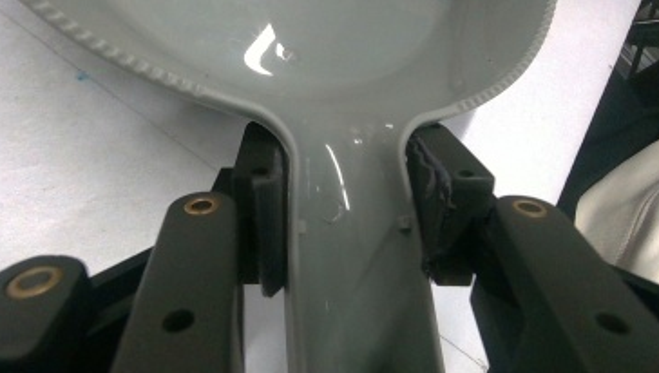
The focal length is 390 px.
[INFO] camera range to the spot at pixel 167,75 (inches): 3
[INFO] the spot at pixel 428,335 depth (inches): 3
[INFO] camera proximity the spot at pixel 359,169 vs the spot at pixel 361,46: spot at pixel 359,169
